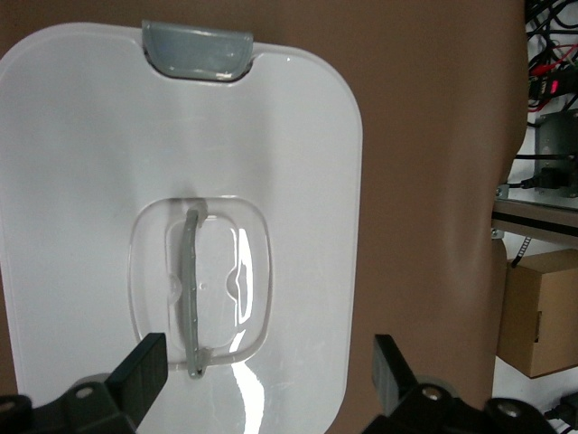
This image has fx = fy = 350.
> Which is the more faraway one, the spot at column 550, row 152 or the spot at column 338, row 23?
The spot at column 550, row 152.
> Am I right that the spot at column 477, row 79 is closer to the camera than the spot at column 316, row 232, or not?
No.
> Tell me the distance between the camera and the cardboard carton.
505 millimeters.
